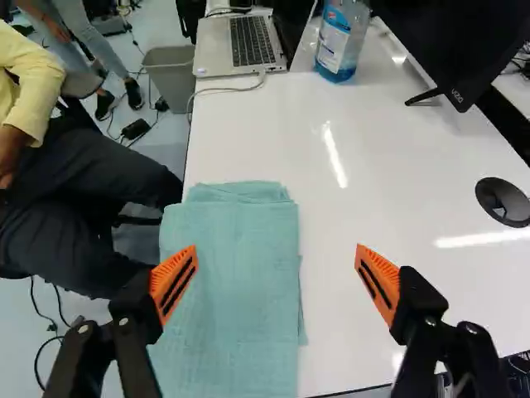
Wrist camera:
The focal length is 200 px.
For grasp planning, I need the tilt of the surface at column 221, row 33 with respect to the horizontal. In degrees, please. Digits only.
1
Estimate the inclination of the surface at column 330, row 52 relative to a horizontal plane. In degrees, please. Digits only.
87
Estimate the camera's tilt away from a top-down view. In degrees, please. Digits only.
31
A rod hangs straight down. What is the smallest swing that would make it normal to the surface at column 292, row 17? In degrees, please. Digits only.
71
